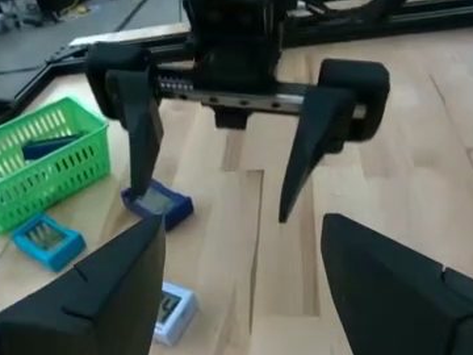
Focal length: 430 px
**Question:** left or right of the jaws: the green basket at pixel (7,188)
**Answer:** left

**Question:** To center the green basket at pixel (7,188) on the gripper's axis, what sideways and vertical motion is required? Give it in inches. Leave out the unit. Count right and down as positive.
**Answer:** -7.4, 4.0

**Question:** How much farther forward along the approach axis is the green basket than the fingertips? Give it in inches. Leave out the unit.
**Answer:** 9.7

